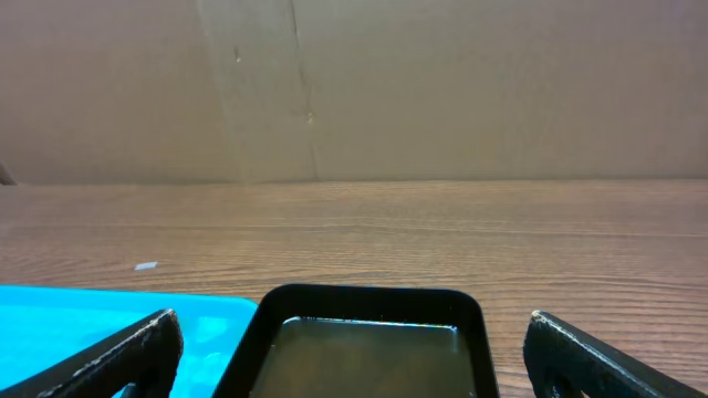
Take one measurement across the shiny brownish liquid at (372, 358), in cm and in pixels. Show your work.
Physical span: about 17.1 cm
Edges: (267, 358), (469, 358)
Span in pixels = 469 - 267 = 202 px
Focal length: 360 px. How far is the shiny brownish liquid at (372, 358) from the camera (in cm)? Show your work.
Depth = focal length * physical span / span in pixels = 360 * 17.1 / 202 = 30.5 cm
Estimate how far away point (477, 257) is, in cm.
42.2
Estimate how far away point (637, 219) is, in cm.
46.5
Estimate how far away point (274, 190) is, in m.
0.650
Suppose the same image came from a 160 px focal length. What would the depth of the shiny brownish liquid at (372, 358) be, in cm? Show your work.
Depth = focal length * physical span / span in pixels = 160 * 17.1 / 202 = 13.5 cm
